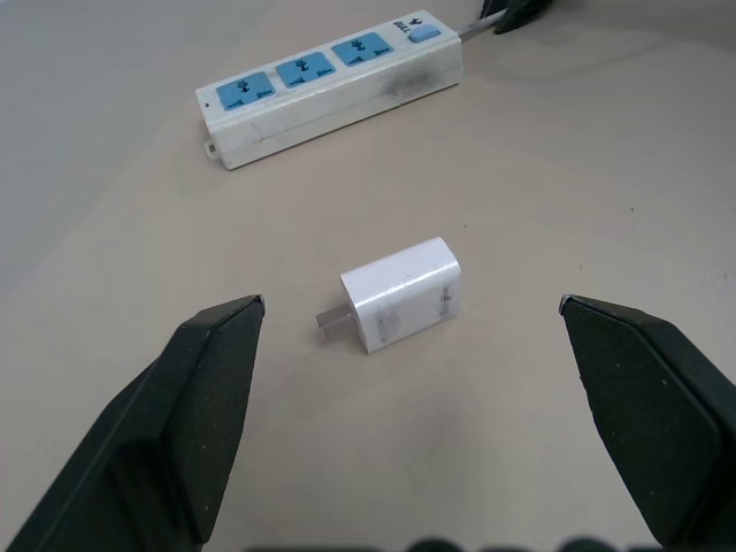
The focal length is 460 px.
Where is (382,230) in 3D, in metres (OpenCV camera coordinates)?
(0.008, -0.024, 0.240)

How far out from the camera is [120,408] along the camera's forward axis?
0.199 ft

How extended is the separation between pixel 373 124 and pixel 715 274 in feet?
0.667

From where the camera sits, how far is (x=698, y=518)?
0.062 meters

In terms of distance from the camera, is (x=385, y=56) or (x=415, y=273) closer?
(x=415, y=273)

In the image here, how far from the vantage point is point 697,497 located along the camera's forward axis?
0.062m

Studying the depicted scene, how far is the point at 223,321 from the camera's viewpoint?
0.080 meters

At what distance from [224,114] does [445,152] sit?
131 mm

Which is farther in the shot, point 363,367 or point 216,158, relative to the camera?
point 216,158

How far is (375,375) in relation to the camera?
7.62 inches

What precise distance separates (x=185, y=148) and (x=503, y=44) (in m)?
0.237

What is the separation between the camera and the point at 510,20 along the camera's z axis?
0.327 metres

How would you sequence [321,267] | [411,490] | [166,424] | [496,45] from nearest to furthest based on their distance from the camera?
[166,424]
[411,490]
[321,267]
[496,45]

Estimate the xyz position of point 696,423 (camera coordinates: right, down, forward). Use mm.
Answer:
(45, 20, 61)

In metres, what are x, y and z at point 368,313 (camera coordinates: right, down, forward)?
(0.000, 0.015, 0.181)

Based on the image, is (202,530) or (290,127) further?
(290,127)

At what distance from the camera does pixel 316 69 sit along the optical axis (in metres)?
0.277

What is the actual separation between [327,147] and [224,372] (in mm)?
231

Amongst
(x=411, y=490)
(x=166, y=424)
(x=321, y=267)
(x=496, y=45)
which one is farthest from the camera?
(x=496, y=45)

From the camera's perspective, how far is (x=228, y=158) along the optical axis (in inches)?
10.88

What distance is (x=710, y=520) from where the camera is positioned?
61 millimetres
